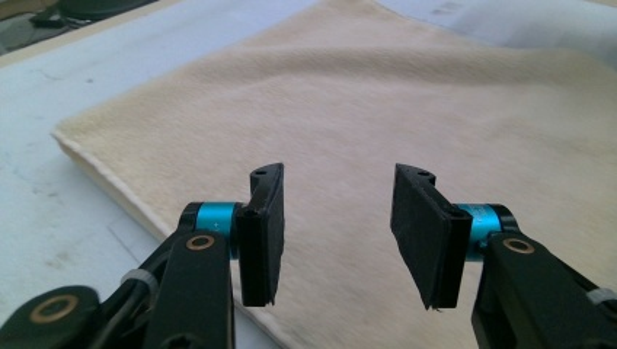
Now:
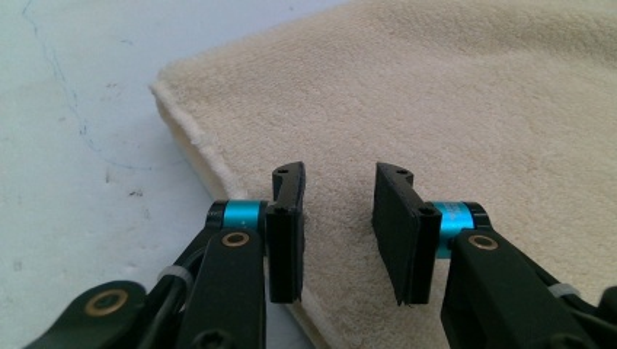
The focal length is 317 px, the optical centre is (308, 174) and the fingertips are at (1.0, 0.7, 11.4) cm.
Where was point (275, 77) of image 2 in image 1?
[127, 116]
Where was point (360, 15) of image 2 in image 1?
[179, 74]
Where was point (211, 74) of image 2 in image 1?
[85, 120]
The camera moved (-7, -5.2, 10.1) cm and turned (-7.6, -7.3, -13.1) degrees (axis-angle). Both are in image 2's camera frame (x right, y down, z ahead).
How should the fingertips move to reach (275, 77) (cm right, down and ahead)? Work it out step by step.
Same point in image 1: (127, 116)
Lens distortion: small
With the camera's turn undone = (127, 116) rotated by (7.6, 7.3, 13.1) degrees = (193, 41)
Parallax in x = 193 − 275 = -82 px
Pixels from centre = 193 − 308 = -115 px
Depth = (focal length × move right − pixels from centre × move ahead) ÷ parallax = (317 × (-7) − (-115) × 10.1) ÷ (-82) = (-2219 − (-1161.5)) ÷ (-82) = -1057.5 ÷ (-82) = 12.9 cm
Right of the camera = (x − centre x) × depth ÷ focal length = (275 − 308) × 12.9 ÷ 317 = -1.3 cm
Down from the camera = (y − centre y) × depth ÷ focal length = (77 − 174) × 12.9 ÷ 317 = -3.9 cm
Offset = (right, down, depth) − fingertips = (-1.3, -3.9, 12.9) − (1.0, 0.7, 11.4) = (-2.3, -4.6, 1.5) cm
Between the fingers? no
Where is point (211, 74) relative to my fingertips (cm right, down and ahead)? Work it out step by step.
Same point in image 1: (85, 120)
Lens distortion: small
With the camera's turn undone = (85, 120) rotated by (7.6, 7.3, 13.1) degrees = (154, 38)
Parallax in x = 154 − 211 = -57 px
Pixels from centre = 154 − 308 = -154 px
Depth = (focal length × move right − pixels from centre × move ahead) ÷ parallax = (317 × (-7) − (-154) × 10.1) ÷ (-57) = (-2219 − (-1555.4)) ÷ (-57) = -663.6 ÷ (-57) = 11.6 cm
Right of the camera = (x − centre x) × depth ÷ focal length = (211 − 308) × 11.6 ÷ 317 = -3.5 cm
Down from the camera = (y − centre y) × depth ÷ focal length = (74 − 174) × 11.6 ÷ 317 = -3.7 cm
Offset = (right, down, depth) − fingertips = (-3.5, -3.7, 11.6) − (1.0, 0.7, 11.4) = (-4.5, -4.4, 0.2) cm
Between the fingers? no
